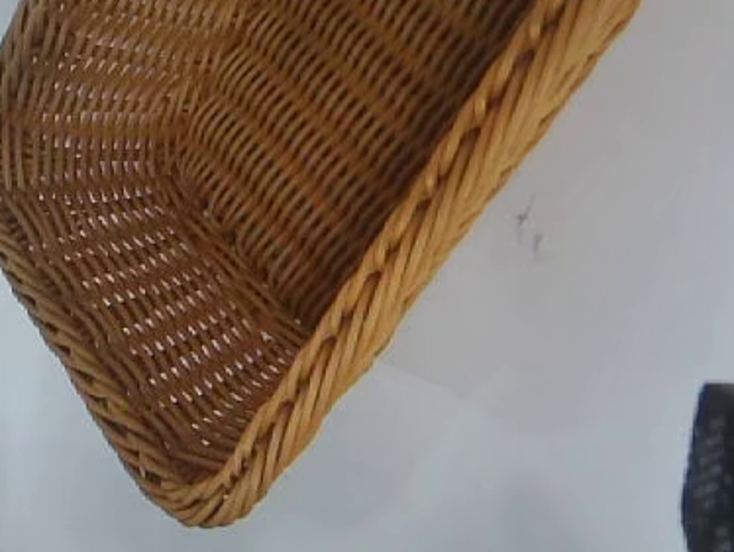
Q: Depth of the spot at [630, 248] from the viewer?
A: 30.1 cm.
Q: Which is at a greater distance from the camera, the spot at [705, 8] or the spot at [389, 374]?
A: The spot at [389, 374].
Q: In this image, is the spot at [169, 201] over 90 cm away from the camera?
A: No.
Q: How distant is the spot at [697, 169] from the spot at [630, 248]?
A: 3.0 cm.
Q: Let me check the distance from the spot at [389, 374] to the spot at [240, 87].
A: 12.5 cm.
Q: Could you work out the distance between the spot at [169, 201] and the spot at [705, 8]?
A: 21.6 cm.
Q: I'd like to know which is nearer the camera: the spot at [697, 169] or the spot at [240, 87].
A: The spot at [697, 169].
